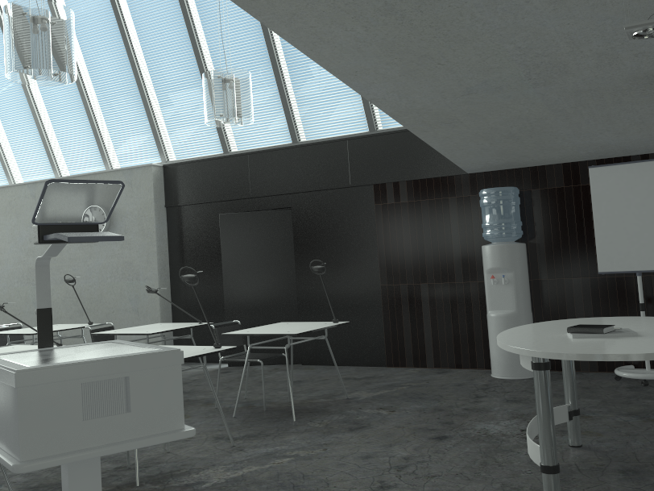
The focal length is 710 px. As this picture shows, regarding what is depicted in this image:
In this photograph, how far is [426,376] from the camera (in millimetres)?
7049

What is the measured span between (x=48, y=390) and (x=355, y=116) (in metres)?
6.16

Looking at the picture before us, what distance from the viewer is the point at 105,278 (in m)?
9.42

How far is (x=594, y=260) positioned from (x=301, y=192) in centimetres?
327

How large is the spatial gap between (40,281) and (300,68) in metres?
5.75

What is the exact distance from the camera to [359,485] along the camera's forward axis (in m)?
3.81

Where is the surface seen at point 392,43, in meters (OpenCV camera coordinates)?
(0.40, -1.23, 4.29)

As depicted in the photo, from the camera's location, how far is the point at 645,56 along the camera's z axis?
4416 mm

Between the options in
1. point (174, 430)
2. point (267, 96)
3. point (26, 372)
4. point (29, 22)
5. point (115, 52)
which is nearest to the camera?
point (26, 372)

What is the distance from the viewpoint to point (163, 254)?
910 centimetres

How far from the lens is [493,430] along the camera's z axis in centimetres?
478

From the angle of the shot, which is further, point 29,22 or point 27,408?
point 29,22

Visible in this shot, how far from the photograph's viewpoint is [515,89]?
4.98 m

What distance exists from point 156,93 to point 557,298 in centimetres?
534

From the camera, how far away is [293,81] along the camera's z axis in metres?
8.03

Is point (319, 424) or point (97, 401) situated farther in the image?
point (319, 424)

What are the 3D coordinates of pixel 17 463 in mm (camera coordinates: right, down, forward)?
(-868, 609, 2026)

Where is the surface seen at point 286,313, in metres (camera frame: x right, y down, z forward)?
(-0.47, 0.79, 8.36)

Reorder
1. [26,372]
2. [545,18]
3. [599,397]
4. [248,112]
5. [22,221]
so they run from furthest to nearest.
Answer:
[22,221]
[599,397]
[248,112]
[545,18]
[26,372]

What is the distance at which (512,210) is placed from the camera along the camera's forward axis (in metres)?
6.67

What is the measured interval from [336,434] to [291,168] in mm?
4029

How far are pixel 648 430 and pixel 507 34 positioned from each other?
8.63 feet

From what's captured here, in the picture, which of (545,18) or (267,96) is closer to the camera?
(545,18)
